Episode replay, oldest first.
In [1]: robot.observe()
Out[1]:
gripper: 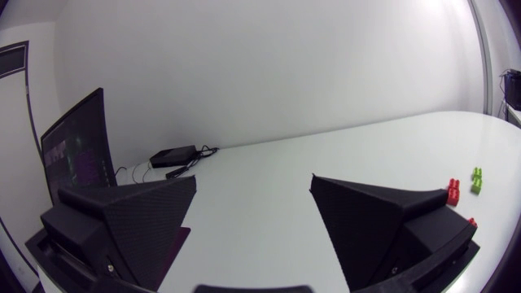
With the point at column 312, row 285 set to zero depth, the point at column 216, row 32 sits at 20.3 inches.
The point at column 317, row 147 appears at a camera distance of 25.5 inches.
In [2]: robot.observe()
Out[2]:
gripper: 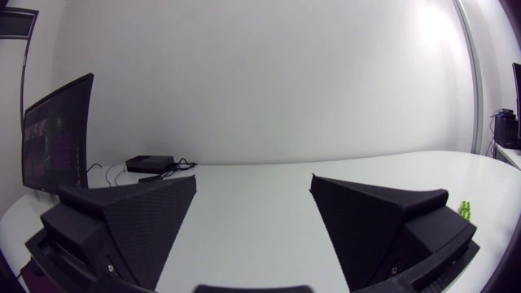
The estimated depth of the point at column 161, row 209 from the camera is 2.7 inches.
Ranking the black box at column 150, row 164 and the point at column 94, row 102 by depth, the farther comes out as the point at column 94, row 102.
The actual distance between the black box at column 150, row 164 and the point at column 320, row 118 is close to 30.0 inches.
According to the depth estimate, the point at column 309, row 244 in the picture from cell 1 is 10.8 inches from the camera.
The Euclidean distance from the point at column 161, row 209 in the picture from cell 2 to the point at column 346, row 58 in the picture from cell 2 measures 32.2 inches.
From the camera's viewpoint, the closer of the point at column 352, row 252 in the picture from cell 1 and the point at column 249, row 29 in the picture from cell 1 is the point at column 352, row 252 in the picture from cell 1.
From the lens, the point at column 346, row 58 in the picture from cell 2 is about 26.2 inches away.
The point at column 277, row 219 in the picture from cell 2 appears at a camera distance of 15.1 inches.
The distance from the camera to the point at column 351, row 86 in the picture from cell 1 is 26.8 inches.
